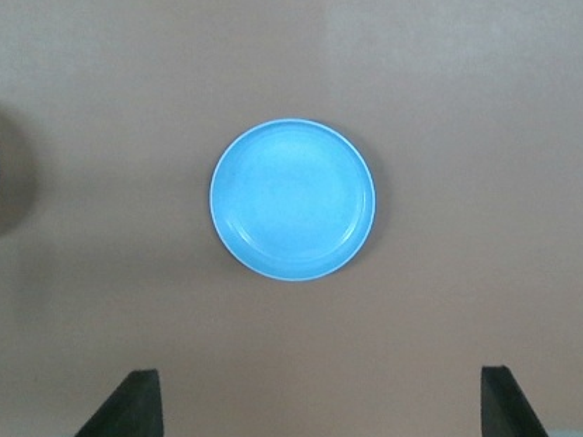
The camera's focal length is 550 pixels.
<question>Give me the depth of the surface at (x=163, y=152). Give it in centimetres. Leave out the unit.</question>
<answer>69.0</answer>
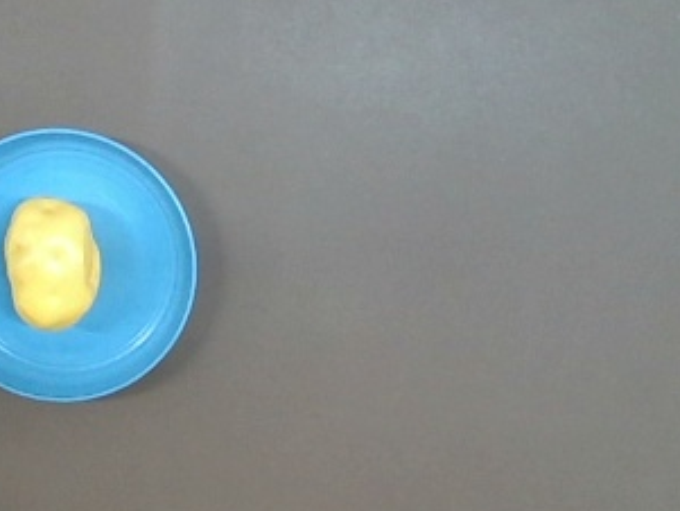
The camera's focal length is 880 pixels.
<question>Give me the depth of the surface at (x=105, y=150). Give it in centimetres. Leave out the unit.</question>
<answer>61.0</answer>
